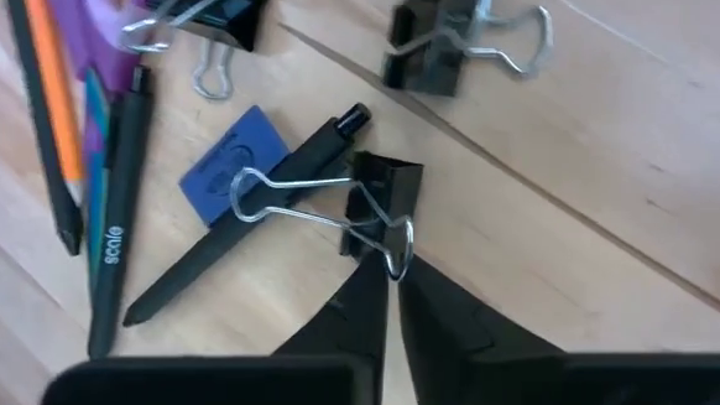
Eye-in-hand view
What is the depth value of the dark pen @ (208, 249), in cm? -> 14.8 cm.
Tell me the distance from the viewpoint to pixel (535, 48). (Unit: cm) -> 10.1 cm.
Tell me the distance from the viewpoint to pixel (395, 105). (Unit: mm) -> 117 mm.
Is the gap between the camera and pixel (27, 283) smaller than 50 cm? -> Yes.
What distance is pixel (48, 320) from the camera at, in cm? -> 20.8 cm.
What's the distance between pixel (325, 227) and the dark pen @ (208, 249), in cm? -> 4.7 cm.
